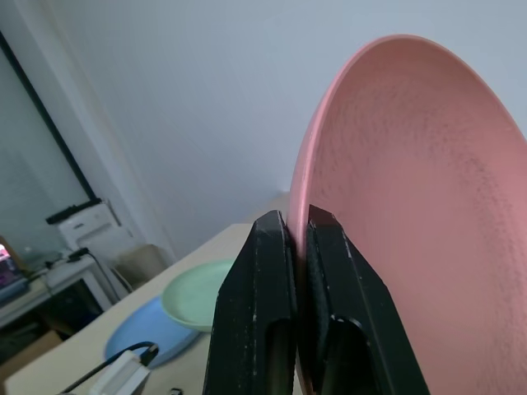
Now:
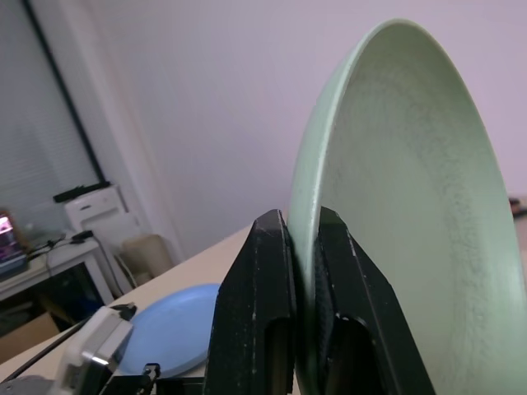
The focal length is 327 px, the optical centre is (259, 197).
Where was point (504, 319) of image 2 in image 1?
hidden
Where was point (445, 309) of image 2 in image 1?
hidden
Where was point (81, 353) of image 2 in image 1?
moved
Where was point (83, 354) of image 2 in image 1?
moved
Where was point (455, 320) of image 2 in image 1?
hidden
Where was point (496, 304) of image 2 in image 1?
hidden
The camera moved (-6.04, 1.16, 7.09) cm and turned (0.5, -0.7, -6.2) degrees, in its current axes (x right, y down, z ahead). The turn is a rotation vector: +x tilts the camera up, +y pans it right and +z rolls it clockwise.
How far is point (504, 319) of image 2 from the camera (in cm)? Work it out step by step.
In image 1: hidden, so can't triangulate
Depth by eye ≈ 17.3 cm
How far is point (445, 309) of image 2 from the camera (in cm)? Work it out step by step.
In image 1: hidden, so can't triangulate
Depth by eye ≈ 17.1 cm
